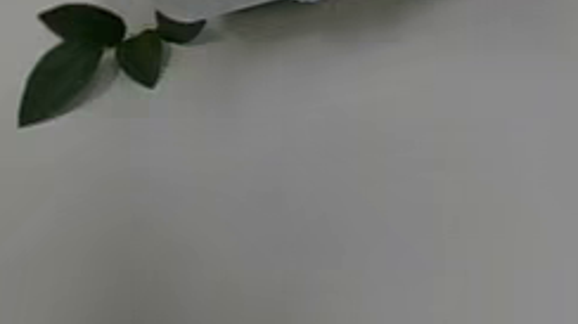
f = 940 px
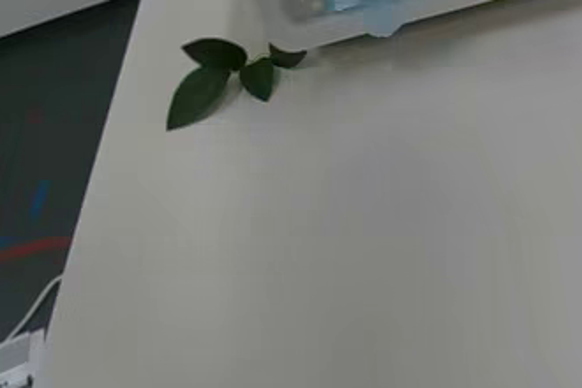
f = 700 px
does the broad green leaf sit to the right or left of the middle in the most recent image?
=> left
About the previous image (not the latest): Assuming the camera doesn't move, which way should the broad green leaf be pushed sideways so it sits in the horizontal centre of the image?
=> right
